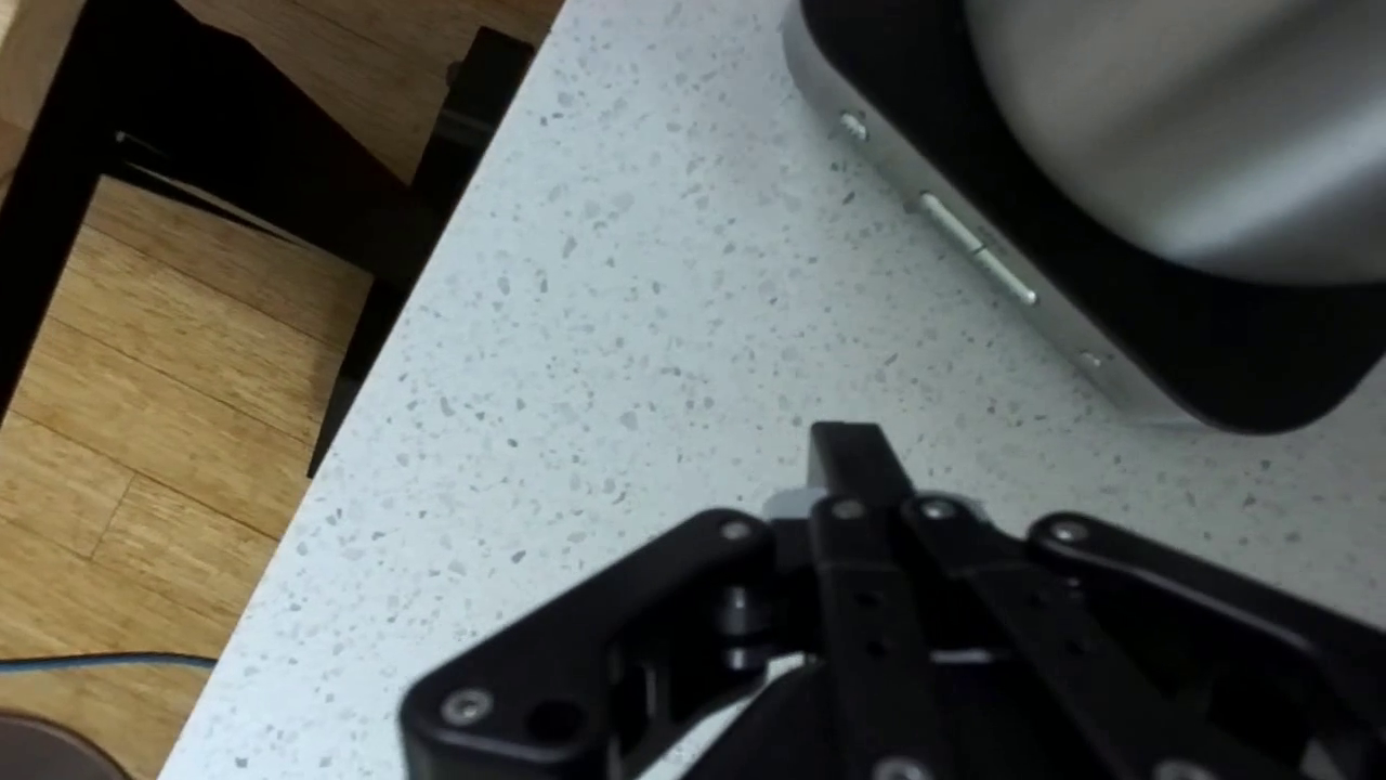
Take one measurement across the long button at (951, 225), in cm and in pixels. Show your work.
Physical span ~ 2.0 cm
Opposite edges: (921, 196), (977, 250)
Apparent span = sqrt((977 - 921)**2 + (250 - 196)**2) = 78 px
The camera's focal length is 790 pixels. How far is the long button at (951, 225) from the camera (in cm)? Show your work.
Depth = focal length * physical span / apparent span = 790 * 2.0 / 78 = 20.3 cm
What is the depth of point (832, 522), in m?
0.12
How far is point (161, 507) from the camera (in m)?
1.12
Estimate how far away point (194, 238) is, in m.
1.11
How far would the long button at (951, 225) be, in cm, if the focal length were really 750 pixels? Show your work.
Depth = focal length * physical span / apparent span = 750 * 2.0 / 78 = 19.2 cm
